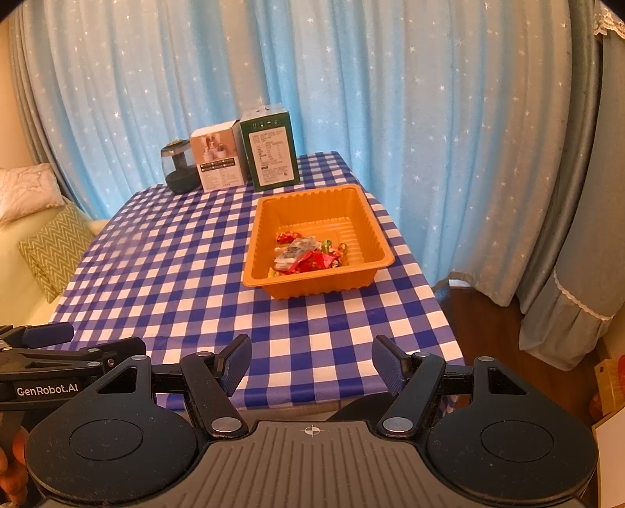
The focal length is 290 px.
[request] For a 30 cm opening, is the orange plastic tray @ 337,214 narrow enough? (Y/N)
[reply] Y
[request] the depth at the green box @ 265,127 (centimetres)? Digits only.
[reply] 67.3
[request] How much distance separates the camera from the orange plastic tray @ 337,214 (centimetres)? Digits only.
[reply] 61.9
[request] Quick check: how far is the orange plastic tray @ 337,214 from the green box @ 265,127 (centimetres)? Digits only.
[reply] 29.8
